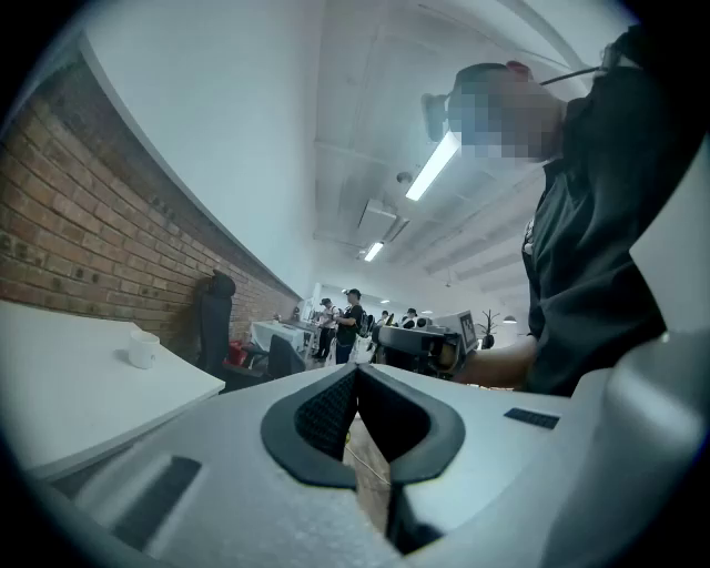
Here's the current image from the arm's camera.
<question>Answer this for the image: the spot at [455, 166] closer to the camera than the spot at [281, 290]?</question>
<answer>Yes.</answer>
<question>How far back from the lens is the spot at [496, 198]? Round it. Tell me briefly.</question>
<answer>About 7 ft from the camera.</answer>
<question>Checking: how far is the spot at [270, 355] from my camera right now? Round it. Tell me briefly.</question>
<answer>Somewhere near 4 ft.</answer>
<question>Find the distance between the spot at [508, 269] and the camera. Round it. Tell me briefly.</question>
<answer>13 ft.</answer>
